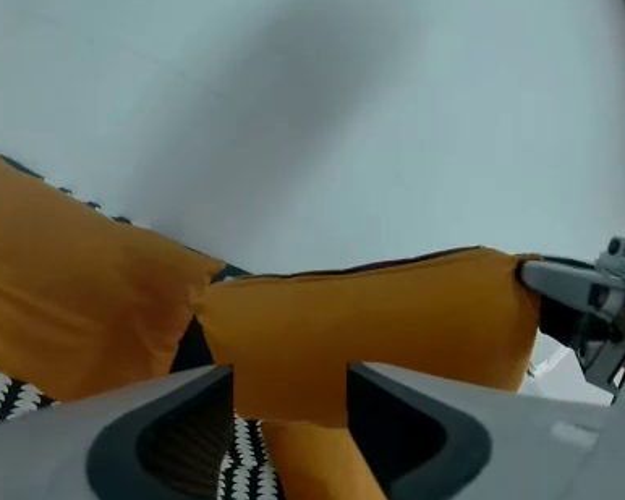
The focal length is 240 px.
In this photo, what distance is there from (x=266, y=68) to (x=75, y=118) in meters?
0.35

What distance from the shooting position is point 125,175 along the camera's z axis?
1.182 feet

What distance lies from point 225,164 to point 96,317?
32.8 cm

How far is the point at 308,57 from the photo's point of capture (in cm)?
35.4

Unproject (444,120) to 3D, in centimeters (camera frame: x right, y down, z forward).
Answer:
(30.1, -28.7, 47.9)

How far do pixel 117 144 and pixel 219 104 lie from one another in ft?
0.65

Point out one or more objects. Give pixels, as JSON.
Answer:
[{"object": "cushion", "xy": [369, 314]}]

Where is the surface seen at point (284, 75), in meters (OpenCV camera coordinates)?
(-0.044, -0.299, 0.359)

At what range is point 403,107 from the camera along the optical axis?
44.3cm

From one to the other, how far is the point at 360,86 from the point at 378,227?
1.019 ft

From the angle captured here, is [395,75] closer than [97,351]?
No

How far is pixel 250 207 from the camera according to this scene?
1.523 feet

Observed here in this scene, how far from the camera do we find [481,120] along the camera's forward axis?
0.50 metres

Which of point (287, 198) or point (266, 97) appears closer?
point (266, 97)

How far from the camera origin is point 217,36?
29.7 cm

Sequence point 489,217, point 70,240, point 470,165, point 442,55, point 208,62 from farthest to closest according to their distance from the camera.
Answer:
1. point 489,217
2. point 470,165
3. point 442,55
4. point 208,62
5. point 70,240

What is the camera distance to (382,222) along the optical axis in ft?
1.87

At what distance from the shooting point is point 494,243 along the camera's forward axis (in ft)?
2.45
